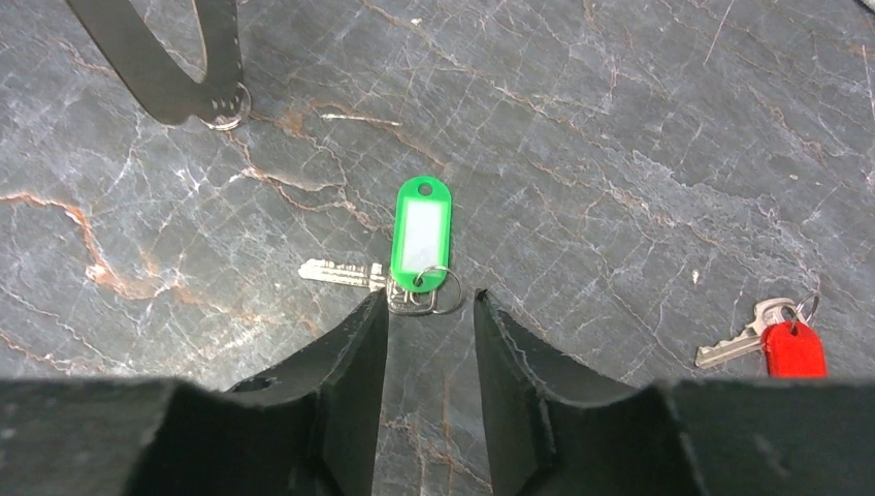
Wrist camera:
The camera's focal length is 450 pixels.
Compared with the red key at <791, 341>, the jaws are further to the left in the image.
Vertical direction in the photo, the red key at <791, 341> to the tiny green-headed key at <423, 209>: up.
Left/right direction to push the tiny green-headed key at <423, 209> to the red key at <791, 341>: right.
